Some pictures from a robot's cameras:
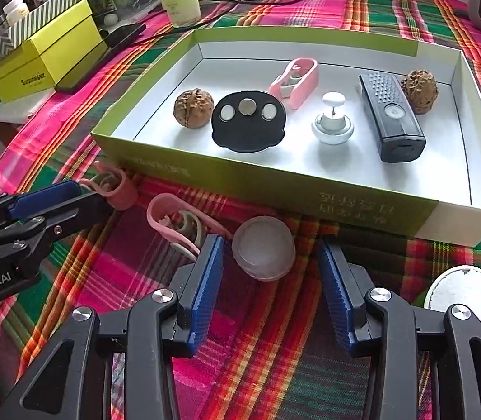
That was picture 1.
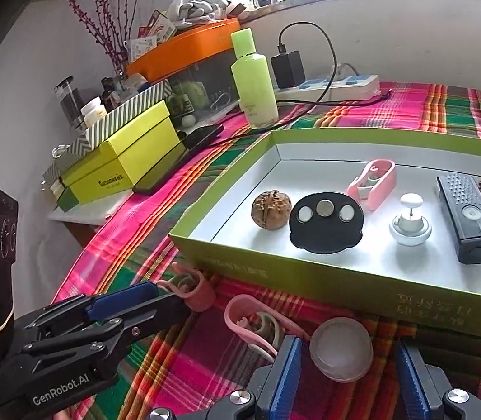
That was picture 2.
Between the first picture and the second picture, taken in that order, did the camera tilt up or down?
Up

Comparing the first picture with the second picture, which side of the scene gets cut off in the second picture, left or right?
Right

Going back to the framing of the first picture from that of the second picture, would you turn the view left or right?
Right

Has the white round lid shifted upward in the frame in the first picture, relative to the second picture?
Yes

